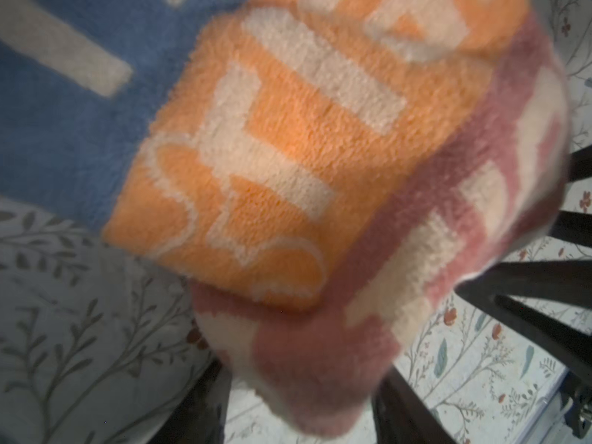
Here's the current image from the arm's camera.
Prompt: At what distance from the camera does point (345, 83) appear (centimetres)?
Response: ~6.2 centimeters.

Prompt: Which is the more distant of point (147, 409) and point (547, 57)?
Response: Point (147, 409).

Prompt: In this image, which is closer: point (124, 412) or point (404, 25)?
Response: Point (404, 25).

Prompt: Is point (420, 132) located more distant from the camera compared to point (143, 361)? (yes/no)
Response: No.

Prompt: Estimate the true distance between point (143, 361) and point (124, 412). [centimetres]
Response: ~1.8 centimeters.

